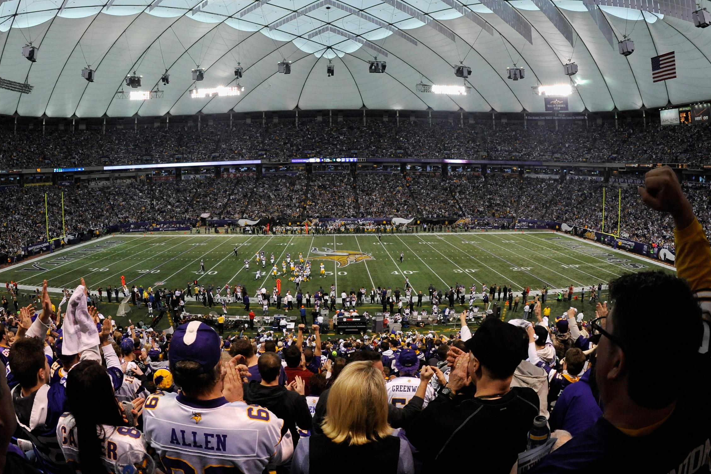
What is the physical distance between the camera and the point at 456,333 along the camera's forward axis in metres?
24.5

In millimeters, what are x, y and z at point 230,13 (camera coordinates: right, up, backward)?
(-11121, 19805, -45199)

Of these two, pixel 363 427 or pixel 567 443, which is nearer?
pixel 567 443

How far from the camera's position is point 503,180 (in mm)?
73952

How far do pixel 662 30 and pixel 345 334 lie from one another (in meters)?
39.2

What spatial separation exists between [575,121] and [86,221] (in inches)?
2542

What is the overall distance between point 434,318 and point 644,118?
175ft

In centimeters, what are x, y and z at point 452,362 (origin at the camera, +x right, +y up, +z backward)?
(72, -94, -402)

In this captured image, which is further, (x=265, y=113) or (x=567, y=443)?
(x=265, y=113)

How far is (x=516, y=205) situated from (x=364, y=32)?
96.2 feet

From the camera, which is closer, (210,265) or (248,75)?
(210,265)

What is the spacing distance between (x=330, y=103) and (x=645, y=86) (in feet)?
127

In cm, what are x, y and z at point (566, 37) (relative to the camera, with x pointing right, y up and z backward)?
(1698, 1622, -4333)

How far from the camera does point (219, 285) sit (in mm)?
33144

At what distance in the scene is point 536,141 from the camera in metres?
74.2

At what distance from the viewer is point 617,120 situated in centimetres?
6962

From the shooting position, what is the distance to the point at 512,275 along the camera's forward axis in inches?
1436

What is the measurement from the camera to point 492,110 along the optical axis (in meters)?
77.0

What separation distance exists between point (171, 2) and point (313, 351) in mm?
40482

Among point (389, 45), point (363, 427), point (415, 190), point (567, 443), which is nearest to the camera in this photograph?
point (567, 443)

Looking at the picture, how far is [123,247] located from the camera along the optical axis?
47.5 m

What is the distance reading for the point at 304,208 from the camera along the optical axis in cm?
6718

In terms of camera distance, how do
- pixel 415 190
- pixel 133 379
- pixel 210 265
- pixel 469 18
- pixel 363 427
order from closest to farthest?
pixel 363 427
pixel 133 379
pixel 210 265
pixel 469 18
pixel 415 190
